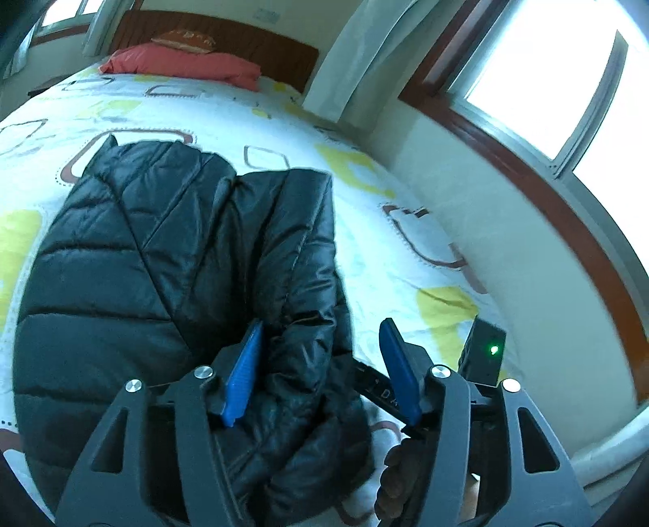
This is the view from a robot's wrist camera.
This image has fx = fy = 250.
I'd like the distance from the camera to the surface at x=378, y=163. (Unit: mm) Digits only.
806

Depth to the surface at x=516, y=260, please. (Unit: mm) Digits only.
504

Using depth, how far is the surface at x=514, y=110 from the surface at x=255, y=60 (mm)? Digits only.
1435

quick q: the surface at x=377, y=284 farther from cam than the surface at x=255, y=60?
No.

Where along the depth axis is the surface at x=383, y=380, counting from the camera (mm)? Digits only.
194

